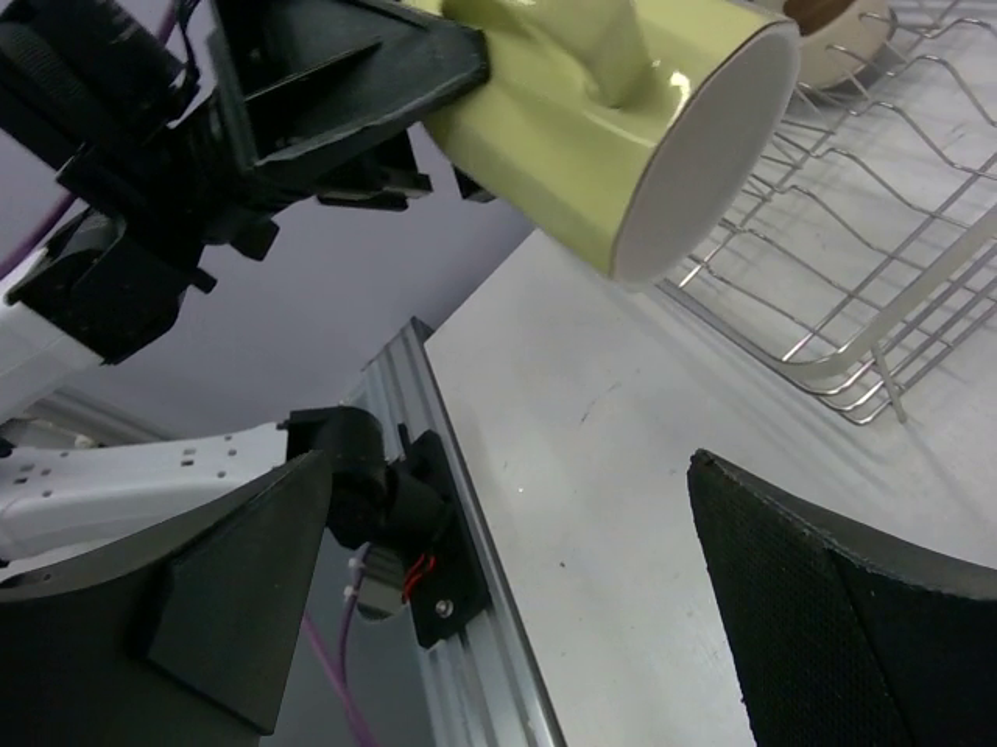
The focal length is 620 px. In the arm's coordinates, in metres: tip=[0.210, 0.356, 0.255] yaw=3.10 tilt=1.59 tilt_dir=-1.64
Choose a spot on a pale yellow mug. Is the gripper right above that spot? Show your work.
Pale yellow mug: at (620, 123)
Where the gripper would land: (838, 677)
Gap right in the image ≈ 0.058 m (as if seen from straight overhead; perspective puts the point's pixel left of the landing spot)
Gap up in the image ≈ 0.053 m
Image right, in the arm's axes = (cos(yaw), sin(yaw)) = (cos(3.10), sin(3.10)) = (-0.999, 0.042)
Image up, in the arm's axes = (-sin(yaw), cos(yaw)) = (-0.042, -0.999)
Move = gap right × image right + gap up × image up = 0.058 × (-0.999, 0.042) + 0.053 × (-0.042, -0.999) = (-0.060, -0.051) m
New position = tip + move = (0.210, 0.356) + (-0.060, -0.051) = (0.150, 0.305) m
Length of the move = √((-0.060)² + (-0.051)²) = 0.079 m
Lined up (within 0.02 m)? 0.079 ≥ 0.02, so no
